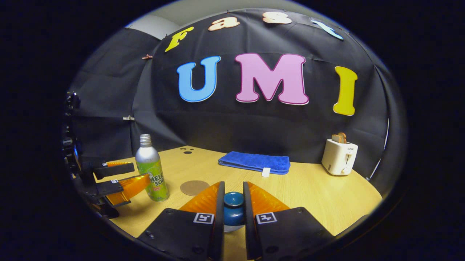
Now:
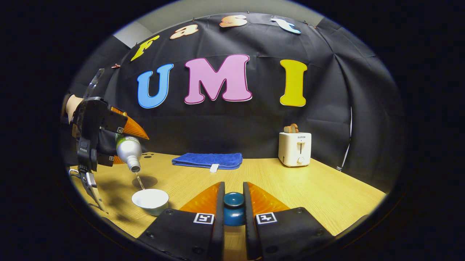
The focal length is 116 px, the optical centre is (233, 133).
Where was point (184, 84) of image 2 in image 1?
[235, 80]
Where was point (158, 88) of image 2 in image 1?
[204, 81]
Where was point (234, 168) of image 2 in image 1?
[284, 173]
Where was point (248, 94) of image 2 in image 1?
[305, 98]
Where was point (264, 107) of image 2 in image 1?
[318, 112]
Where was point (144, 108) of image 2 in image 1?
[186, 101]
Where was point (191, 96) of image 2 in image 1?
[244, 94]
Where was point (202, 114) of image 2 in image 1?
[254, 113]
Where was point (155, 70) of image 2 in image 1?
[198, 62]
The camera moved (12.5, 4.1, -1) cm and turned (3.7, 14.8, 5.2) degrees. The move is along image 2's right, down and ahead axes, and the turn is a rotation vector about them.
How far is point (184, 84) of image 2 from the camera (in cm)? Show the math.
Match in image 1: (235, 80)
Lens distortion: too large to triangulate
Depth by eye ≈ 61.1 cm
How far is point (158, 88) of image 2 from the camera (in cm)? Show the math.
Match in image 1: (204, 81)
Lens distortion: too large to triangulate
Depth by eye ≈ 61.1 cm
